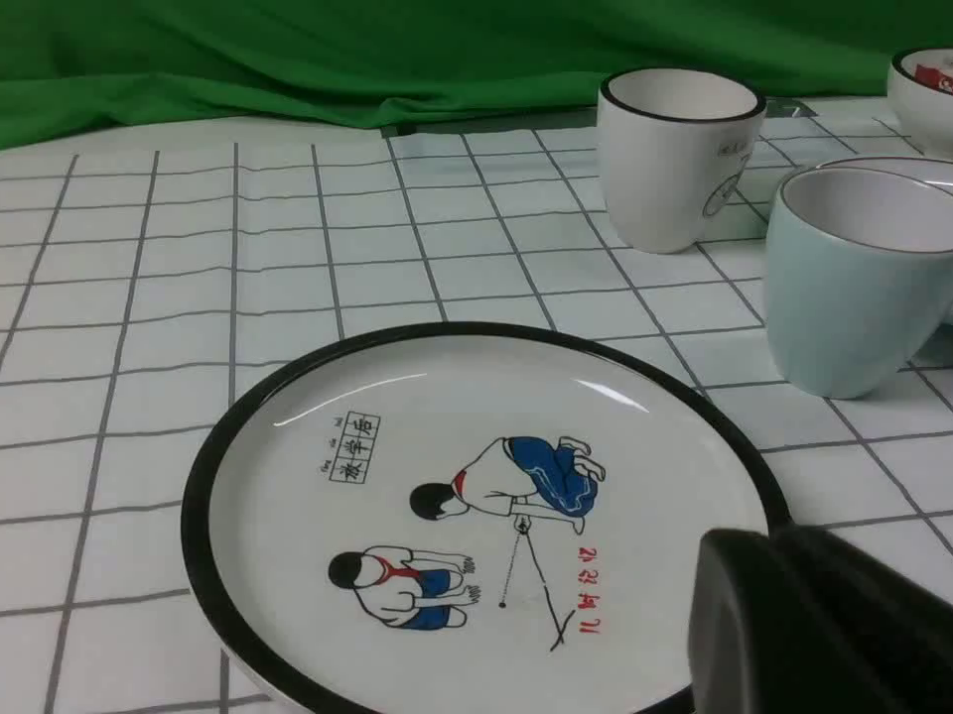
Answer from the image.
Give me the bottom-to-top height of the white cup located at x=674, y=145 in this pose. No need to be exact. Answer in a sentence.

It stands 0.08 m high.

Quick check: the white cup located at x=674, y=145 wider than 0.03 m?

yes

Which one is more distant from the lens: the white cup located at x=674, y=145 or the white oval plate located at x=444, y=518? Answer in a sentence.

The white cup, it's more distant.

